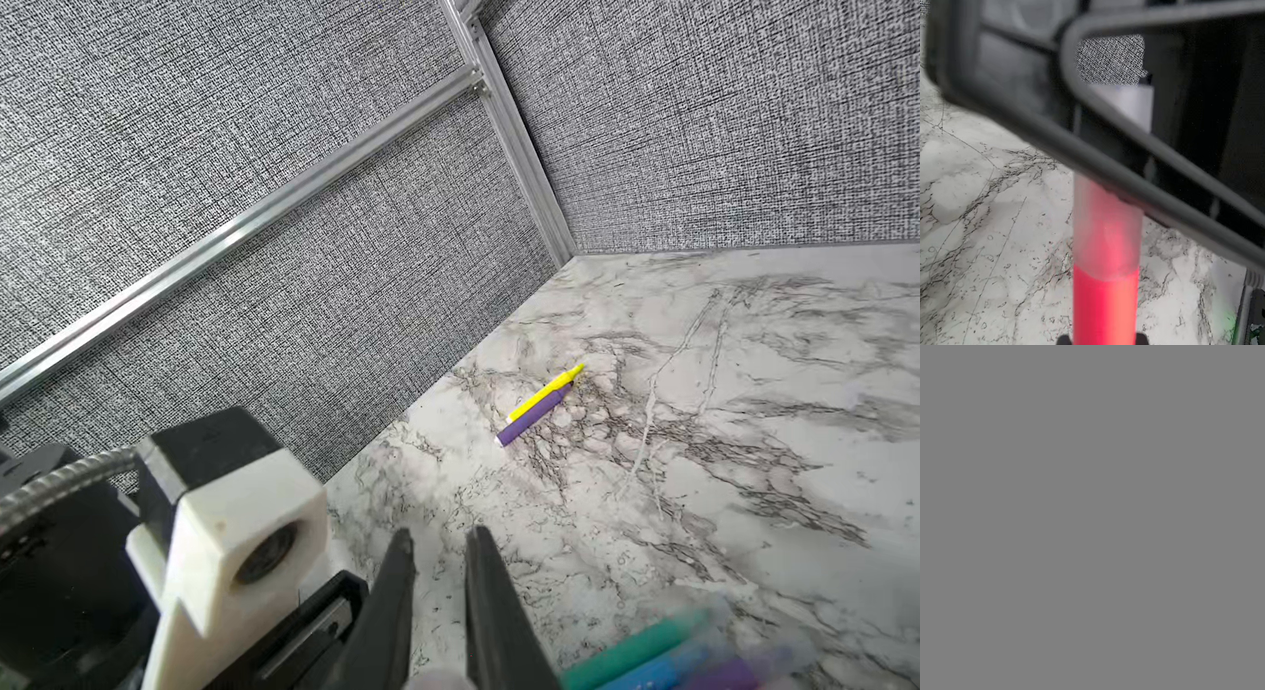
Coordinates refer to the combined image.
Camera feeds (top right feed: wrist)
Input: Guess how far point 1244,257 is from the lens. Report lengths in metres. Digits only.
Output: 0.061
Input: If I'm looking through this camera, how far away is point 1007,234, in metres? Digits only.
Output: 0.319
Input: Point 1023,343 vs point 1050,271: is the first one farther from the camera? Yes or no?
Output: No.
Input: How far apart, point to point, are point 970,332 and point 1023,343, in metres? Digits only.
Output: 0.044
